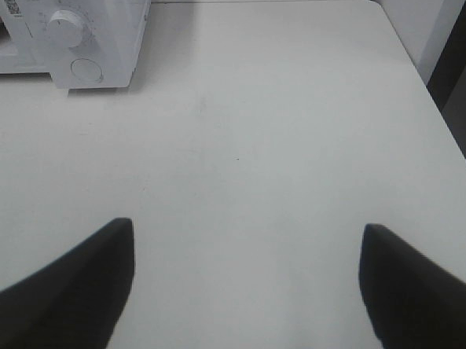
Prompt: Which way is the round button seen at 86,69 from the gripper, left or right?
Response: Left

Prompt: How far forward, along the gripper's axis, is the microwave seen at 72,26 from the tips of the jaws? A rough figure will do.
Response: 34 cm

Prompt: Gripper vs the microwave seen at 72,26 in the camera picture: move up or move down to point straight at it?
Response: Up

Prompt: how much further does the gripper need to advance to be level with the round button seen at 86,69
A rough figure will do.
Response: 38 cm

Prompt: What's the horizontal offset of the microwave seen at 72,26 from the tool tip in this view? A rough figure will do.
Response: Left by 18 cm

